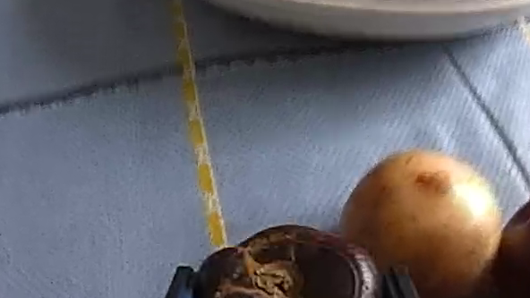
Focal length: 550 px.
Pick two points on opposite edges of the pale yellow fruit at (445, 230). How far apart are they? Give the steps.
True size ≈ 4.1 cm
Edge pixels: (367, 173), (491, 265)
Apparent size = √((491 − 367)² + (265 − 173)²) = 154 px
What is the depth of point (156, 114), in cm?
20.2
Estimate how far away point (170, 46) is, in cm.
22.9
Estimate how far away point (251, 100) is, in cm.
20.7
